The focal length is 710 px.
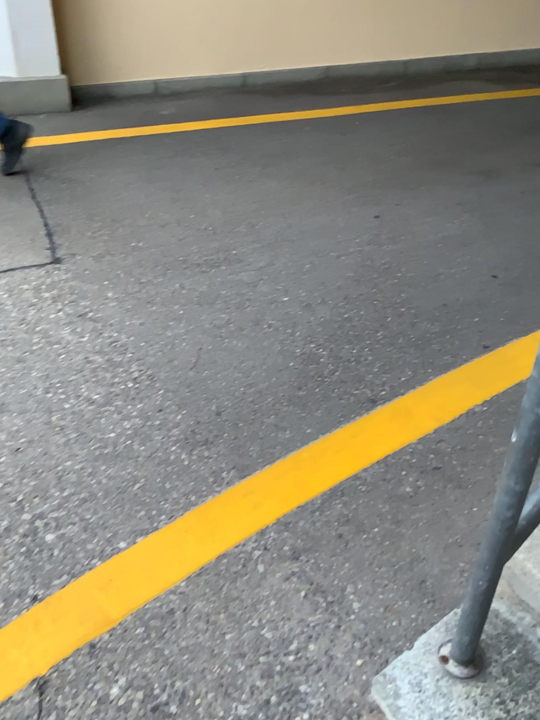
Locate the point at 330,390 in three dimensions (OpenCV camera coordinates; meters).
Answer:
(0.18, 0.09, 2.12)

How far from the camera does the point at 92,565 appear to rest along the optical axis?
1.59m

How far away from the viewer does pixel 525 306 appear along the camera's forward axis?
2546 millimetres

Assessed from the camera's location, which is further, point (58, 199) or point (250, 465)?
point (58, 199)

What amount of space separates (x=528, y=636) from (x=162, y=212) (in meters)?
2.43

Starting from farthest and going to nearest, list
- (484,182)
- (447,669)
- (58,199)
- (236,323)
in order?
1. (484,182)
2. (58,199)
3. (236,323)
4. (447,669)

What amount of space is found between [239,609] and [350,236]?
1.90m

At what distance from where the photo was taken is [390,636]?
1.44m

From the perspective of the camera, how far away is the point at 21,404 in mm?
2069

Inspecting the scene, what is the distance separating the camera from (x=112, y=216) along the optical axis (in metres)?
3.19

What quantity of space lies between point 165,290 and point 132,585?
4.31ft

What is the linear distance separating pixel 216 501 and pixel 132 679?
1.59 ft

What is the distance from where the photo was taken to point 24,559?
161 cm

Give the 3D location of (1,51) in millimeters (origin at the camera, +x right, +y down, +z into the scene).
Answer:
(-1639, -1880, 4297)

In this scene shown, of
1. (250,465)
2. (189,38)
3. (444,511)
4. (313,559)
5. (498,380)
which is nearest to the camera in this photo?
(313,559)

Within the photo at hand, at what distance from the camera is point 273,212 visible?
3.23m

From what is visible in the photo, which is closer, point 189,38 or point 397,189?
point 397,189

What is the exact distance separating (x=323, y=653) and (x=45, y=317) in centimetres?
156

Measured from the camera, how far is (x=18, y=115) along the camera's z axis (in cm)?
437

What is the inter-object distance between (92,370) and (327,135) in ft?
8.57

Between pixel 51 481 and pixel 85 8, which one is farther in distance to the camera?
pixel 85 8

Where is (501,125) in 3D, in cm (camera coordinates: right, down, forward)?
(145, -147, 447)

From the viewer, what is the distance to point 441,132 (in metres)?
4.32
